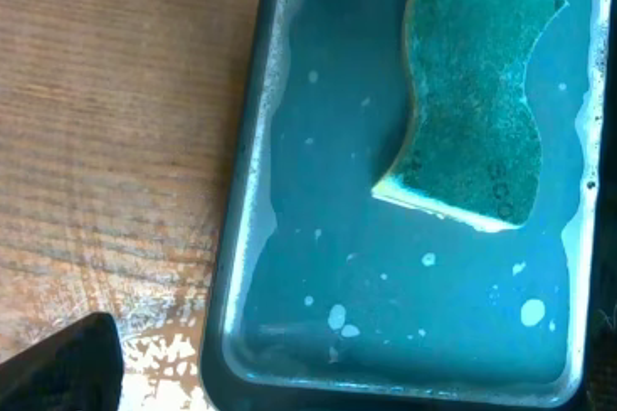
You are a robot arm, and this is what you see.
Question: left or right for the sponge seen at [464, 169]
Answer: right

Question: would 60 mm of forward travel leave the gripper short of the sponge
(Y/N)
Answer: Y

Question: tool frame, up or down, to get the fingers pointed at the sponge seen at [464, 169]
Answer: down

